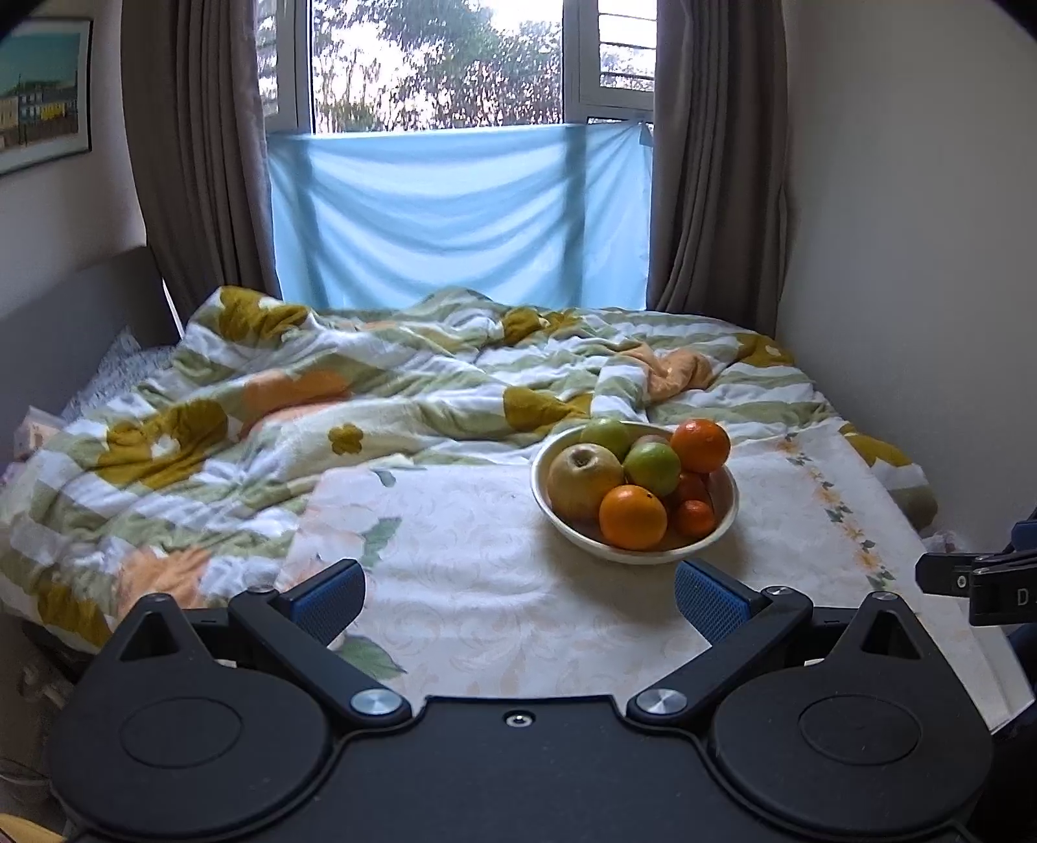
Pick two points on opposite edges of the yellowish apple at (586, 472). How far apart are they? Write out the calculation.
Real size ~ 7.3 cm
Endpoints: (554, 512), (606, 448)
Size in pixels = sqrt((606 - 554)**2 + (512 - 448)**2) = 82 px
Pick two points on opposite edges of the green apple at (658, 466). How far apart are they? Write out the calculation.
Real size ~ 4.9 cm
Endpoints: (630, 453), (679, 477)
Size in pixels = sqrt((679 - 630)**2 + (477 - 453)**2) = 55 px
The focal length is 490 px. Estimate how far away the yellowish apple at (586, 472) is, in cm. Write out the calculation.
Depth = focal length * real size / size in pixels = 490 * 7.3 / 82 = 43.6 cm
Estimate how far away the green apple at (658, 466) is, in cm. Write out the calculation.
Depth = focal length * real size / size in pixels = 490 * 4.9 / 55 = 43.7 cm
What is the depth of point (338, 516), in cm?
45.2
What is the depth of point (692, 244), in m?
1.365
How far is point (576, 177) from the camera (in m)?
1.408
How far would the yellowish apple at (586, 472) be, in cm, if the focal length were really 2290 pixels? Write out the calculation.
Depth = focal length * real size / size in pixels = 2290 * 7.3 / 82 = 203.9 cm
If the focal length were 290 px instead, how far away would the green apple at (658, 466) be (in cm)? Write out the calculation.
Depth = focal length * real size / size in pixels = 290 * 4.9 / 55 = 25.8 cm
